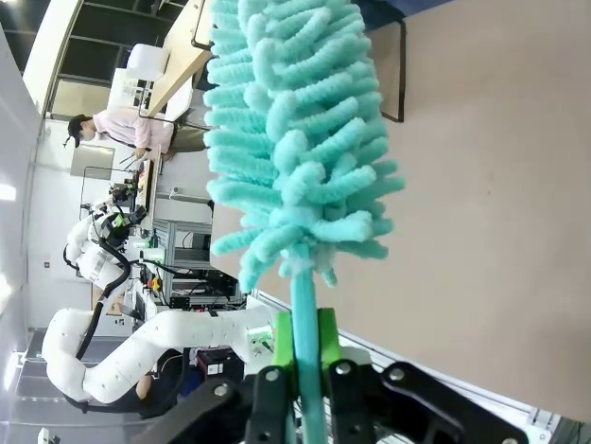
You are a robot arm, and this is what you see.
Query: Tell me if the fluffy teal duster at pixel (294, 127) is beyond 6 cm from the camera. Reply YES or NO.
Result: YES
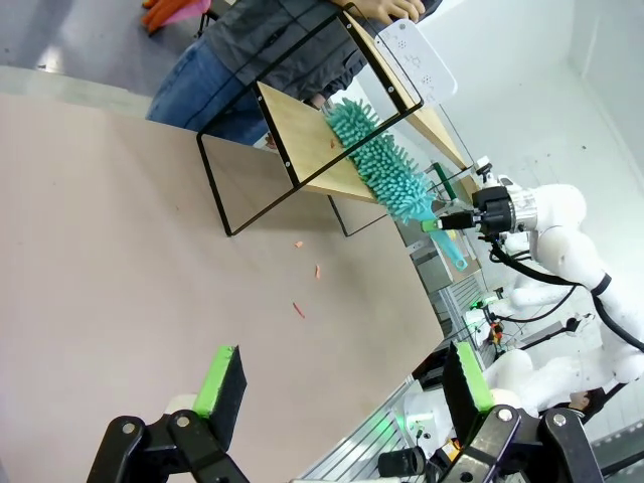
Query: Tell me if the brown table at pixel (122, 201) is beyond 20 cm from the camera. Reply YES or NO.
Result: YES
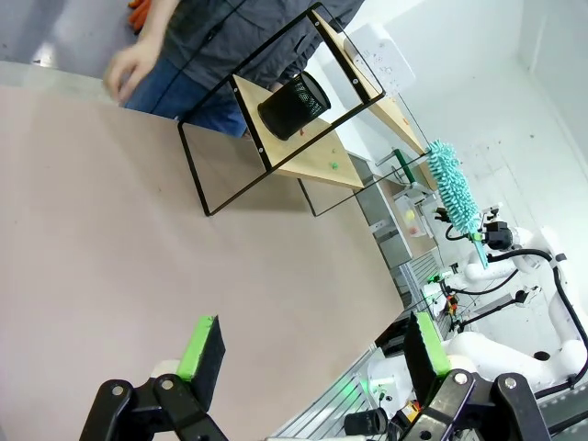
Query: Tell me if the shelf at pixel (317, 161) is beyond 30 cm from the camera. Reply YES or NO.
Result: YES
